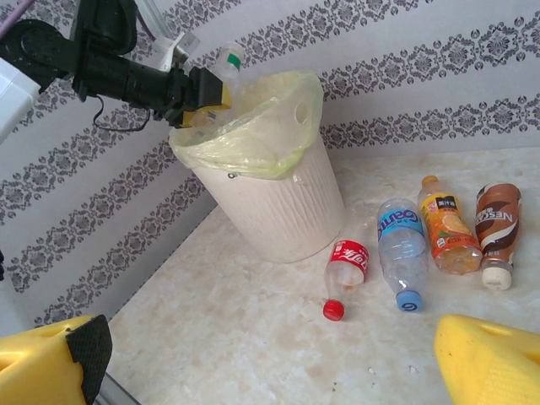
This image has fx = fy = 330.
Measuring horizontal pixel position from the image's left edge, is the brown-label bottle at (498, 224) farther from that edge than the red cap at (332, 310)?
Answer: yes
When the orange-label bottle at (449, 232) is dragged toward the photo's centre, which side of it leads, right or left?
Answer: left
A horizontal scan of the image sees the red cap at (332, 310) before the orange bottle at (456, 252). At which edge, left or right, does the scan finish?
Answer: right
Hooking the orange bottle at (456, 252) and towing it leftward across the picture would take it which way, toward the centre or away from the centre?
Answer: toward the centre
